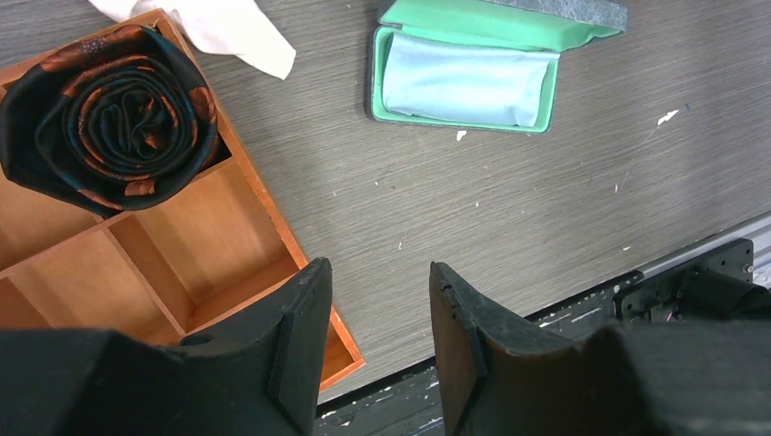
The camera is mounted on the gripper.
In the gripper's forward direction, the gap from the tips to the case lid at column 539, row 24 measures 7.7in.
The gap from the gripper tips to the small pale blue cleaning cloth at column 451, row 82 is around 8.5in.
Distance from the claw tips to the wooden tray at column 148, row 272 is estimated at 6.8in.
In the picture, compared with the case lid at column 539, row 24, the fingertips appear lower.
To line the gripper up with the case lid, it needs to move 4.3in to the right.
